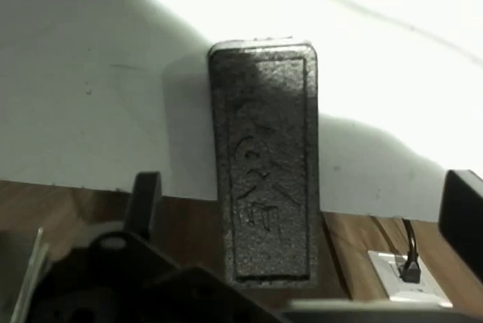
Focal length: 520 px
Depth to the plugged-in outlet near column 424, row 292, please. Give it in inches. Leave out the unit.
Answer:
29.0
Before I go further, how long is the dark grey oblong block, in inches? Leave out the unit.
Answer:
4.8
Let's figure out how wide the dark grey oblong block is. Give it in inches. Leave out the unit.
Answer:
1.9
